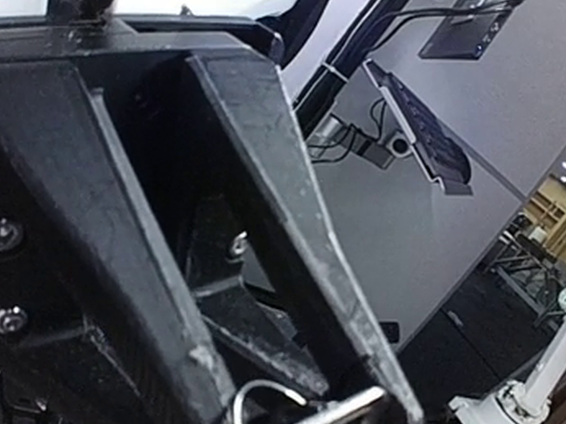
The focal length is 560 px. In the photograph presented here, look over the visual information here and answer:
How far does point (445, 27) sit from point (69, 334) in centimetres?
75.7

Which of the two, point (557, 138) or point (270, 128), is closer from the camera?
point (270, 128)

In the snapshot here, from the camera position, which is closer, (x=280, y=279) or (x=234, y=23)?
(x=280, y=279)

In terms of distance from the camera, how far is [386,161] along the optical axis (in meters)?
0.88

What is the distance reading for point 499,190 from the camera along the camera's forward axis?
4.346ft

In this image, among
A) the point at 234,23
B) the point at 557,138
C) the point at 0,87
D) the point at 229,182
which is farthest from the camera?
the point at 557,138

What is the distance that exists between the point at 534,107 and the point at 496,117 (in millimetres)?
123

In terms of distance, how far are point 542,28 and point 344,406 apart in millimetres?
1277

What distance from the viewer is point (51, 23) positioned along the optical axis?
102 mm

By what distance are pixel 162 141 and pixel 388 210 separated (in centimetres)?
109.0

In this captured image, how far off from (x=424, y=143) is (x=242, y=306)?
1.891 feet

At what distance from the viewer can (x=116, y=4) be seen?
113 mm

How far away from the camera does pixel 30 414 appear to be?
0.42m

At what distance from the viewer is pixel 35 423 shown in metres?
0.41

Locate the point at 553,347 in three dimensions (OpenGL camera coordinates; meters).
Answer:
(0.473, -0.238, -0.886)

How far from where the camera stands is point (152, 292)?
2.84 inches

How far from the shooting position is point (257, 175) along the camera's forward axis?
9.5cm

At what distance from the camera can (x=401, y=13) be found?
59.1 centimetres

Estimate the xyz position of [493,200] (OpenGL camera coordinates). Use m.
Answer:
(0.521, 0.028, -1.329)

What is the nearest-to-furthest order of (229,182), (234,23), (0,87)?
(0,87)
(229,182)
(234,23)

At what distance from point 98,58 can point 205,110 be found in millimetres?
22

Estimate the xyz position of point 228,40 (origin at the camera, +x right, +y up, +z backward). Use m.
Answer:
(-0.012, 0.037, -0.116)
